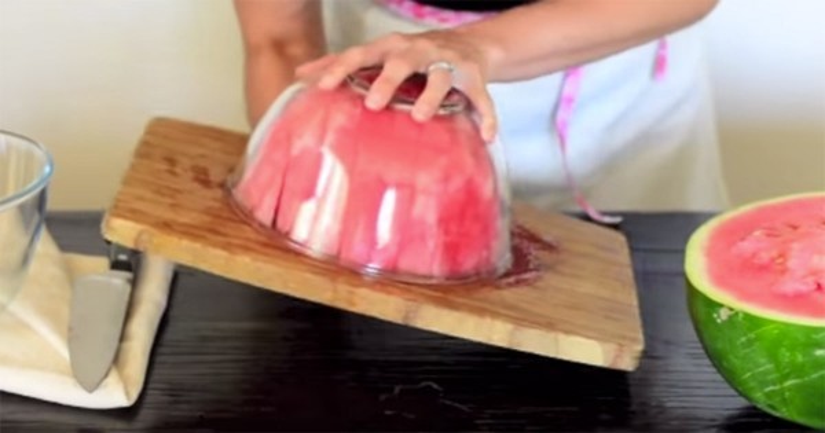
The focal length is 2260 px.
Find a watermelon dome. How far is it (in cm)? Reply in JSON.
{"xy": [377, 184], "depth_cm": 170.3}
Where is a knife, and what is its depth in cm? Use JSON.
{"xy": [99, 316], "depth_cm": 176.8}
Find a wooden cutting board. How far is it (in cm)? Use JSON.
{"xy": [498, 312], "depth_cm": 170.2}
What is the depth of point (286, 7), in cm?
206.8
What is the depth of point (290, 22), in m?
2.079
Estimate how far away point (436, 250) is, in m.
1.726
